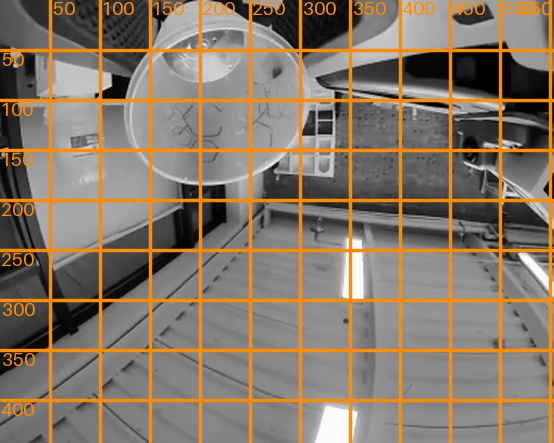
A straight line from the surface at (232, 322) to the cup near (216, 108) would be 7.8 ft long.
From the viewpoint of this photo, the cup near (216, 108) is 0.3 ft away.
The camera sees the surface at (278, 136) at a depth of 0.3 ft.
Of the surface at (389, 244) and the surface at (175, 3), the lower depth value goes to the surface at (175, 3).
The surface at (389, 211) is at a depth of 13.1 ft.
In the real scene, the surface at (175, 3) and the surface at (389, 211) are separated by 13.9 ft, point to point.
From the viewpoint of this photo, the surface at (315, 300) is 8.4 ft away.
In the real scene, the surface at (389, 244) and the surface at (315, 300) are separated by 5.8 ft, point to point.
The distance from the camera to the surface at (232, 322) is 7.1 ft.
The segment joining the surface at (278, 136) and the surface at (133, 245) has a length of 8.0 ft.
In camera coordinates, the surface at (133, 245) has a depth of 6.6 ft.
